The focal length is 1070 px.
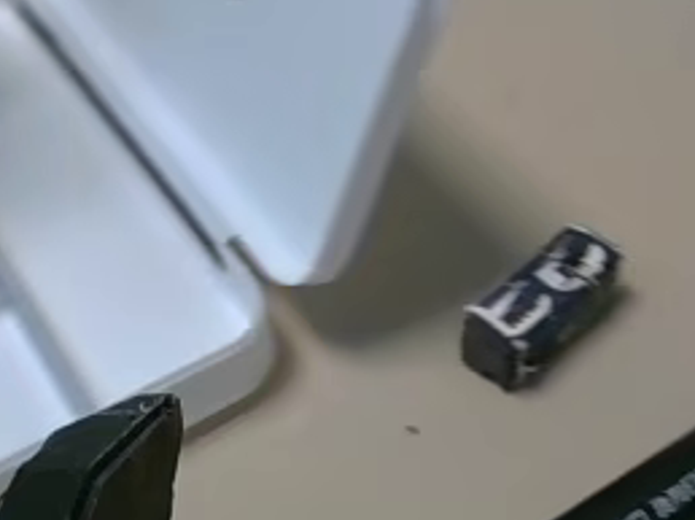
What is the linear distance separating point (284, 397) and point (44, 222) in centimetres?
9.0

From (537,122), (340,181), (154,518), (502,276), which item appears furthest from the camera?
(537,122)

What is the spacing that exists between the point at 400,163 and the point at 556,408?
9.2 centimetres

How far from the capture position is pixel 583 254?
24.9 centimetres

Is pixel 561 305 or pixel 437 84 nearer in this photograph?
pixel 561 305

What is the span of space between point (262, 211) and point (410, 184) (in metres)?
0.053

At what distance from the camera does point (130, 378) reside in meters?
0.249

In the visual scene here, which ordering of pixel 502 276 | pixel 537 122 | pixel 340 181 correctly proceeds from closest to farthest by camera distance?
pixel 340 181
pixel 502 276
pixel 537 122

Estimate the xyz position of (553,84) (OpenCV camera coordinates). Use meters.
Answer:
(0.061, -0.051, 0.318)

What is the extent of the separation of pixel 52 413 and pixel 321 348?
64 millimetres

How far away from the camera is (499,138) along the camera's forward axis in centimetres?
30.3

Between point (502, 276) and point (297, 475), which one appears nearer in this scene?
point (297, 475)

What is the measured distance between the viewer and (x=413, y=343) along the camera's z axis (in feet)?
0.832

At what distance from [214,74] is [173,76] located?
23mm

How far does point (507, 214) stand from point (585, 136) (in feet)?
0.128

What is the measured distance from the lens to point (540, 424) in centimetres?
23.4

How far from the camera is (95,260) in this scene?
279 millimetres

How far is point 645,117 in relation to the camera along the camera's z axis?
30.5 centimetres

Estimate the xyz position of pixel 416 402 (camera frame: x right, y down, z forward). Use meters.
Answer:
(0.016, 0.033, 0.241)

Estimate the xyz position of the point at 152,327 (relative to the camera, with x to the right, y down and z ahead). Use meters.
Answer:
(-0.047, 0.017, 0.260)

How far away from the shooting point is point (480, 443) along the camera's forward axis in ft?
0.762

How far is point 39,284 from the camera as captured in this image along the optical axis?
0.899 feet

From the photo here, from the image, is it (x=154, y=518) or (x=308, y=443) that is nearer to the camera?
(x=154, y=518)
